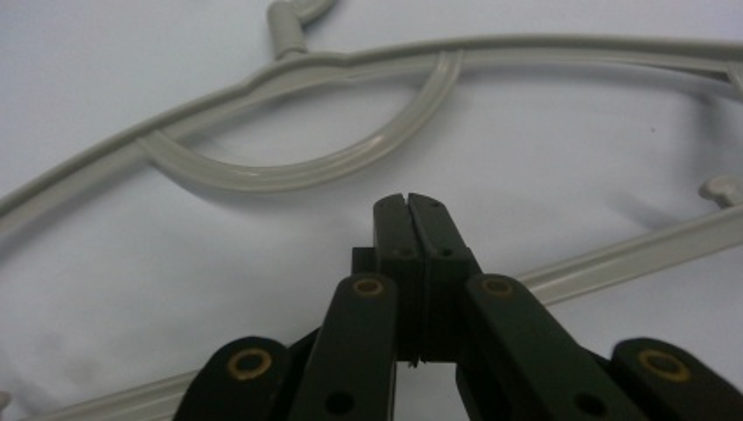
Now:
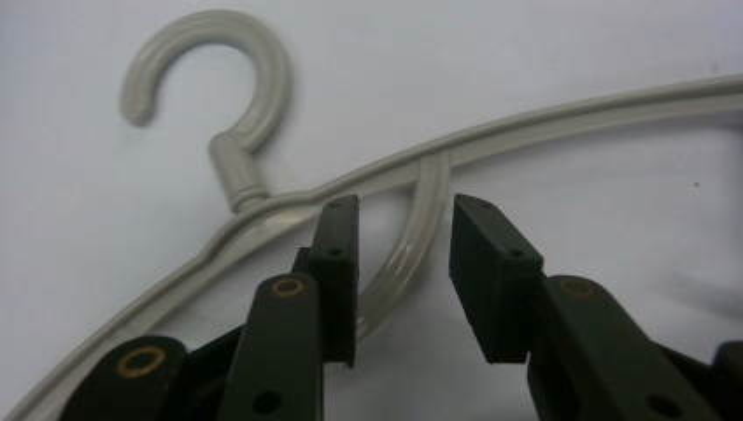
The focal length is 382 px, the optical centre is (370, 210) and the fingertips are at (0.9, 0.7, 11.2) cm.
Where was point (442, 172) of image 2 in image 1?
[453, 71]
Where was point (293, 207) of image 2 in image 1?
[328, 67]
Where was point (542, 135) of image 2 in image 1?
[539, 57]
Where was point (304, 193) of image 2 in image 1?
[340, 55]
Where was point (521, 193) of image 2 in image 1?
[510, 106]
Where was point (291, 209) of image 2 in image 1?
[327, 68]
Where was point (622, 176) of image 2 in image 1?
[596, 111]
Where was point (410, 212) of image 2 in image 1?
[411, 103]
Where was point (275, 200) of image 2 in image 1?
[314, 56]
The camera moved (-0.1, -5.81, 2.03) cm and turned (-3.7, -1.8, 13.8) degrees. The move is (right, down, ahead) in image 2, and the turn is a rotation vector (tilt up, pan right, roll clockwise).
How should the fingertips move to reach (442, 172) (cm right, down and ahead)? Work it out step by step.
Same point in image 1: (453, 71)
Lens distortion: small
Without the rotation = (453, 71) rotated by (3.7, 1.8, -13.8) degrees = (428, 24)
Parallax in y = 24 − 172 = -148 px
Pixels from centre = 24 − 210 = -186 px
Depth = (focal length × move down − pixels from centre × move ahead) ÷ parallax = (382 × (-5.81) − (-186) × 2.03) ÷ (-148) = (-2219.42 − (-377.58)) ÷ (-148) = -1841.84 ÷ (-148) = 12.4 cm
Right of the camera = (x − centre x) × depth ÷ focal length = (442 − 370) × 12.4 ÷ 382 = 2.3 cm
Down from the camera = (y − centre y) × depth ÷ focal length = (172 − 210) × 12.4 ÷ 382 = -1.2 cm
From the fingertips = (right, down, depth) − fingertips = (2.3, -1.2, 12.4) − (0.9, 0.7, 11.2) = (1.4, -1.9, 1.2) cm
If I closed now, would that point be between the fingertips? no
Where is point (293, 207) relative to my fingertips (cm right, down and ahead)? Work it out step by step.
Same point in image 1: (328, 67)
Lens distortion: small
Without the rotation = (328, 67) rotated by (3.7, 1.8, -13.8) degrees = (303, 52)
Parallax in y = 52 − 207 = -155 px
Pixels from centre = 52 − 210 = -158 px
Depth = (focal length × move down − pixels from centre × move ahead) ÷ parallax = (382 × (-5.81) − (-158) × 2.03) ÷ (-155) = (-2219.42 − (-320.74)) ÷ (-155) = -1898.68 ÷ (-155) = 12.2 cm
Right of the camera = (x − centre x) × depth ÷ focal length = (293 − 370) × 12.2 ÷ 382 = -2.5 cm
Down from the camera = (y − centre y) × depth ÷ focal length = (207 − 210) × 12.2 ÷ 382 = -0.1 cm
From the fingertips = (right, down, depth) − fingertips = (-2.5, -0.1, 12.2) − (0.9, 0.7, 11.2) = (-3.4, -0.8, 1.0) cm
If I closed now, would that point be between the fingertips? maybe
